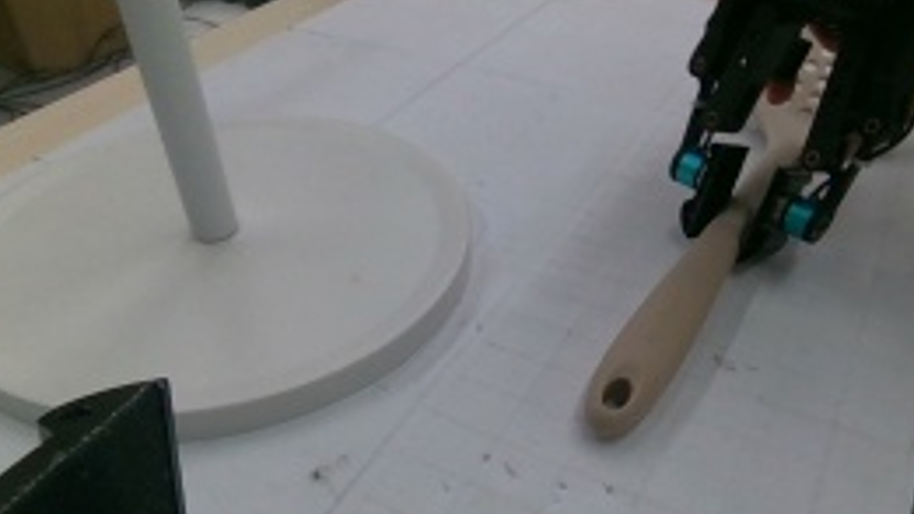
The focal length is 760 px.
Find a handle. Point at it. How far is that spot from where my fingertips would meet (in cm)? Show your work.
Where the fingertips would meet: at (534, 421), depth ≈ 11.4 cm
Handle: at (642, 358), depth ≈ 25.3 cm
Forward = object depth - fingertip depth = 25.3 - 11.4 = 13.9 cm
Right of the fingertips ≈ 4.8 cm
Down from the fingertips ≈ -1.2 cm
Distance = √(forward² + right² + down²) = √(13.9² + 4.8² + (-1.2)²) = 14.8 cm
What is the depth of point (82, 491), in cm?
7.6
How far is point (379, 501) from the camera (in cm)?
23.0
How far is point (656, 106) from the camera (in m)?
0.427
